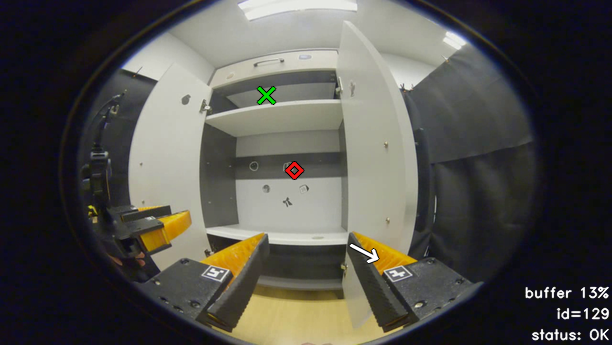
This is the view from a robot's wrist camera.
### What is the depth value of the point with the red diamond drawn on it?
~0.699 m

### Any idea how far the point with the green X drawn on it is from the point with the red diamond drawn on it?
~0.404 m

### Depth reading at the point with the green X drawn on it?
~0.548 m

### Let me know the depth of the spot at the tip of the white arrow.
~0.091 m

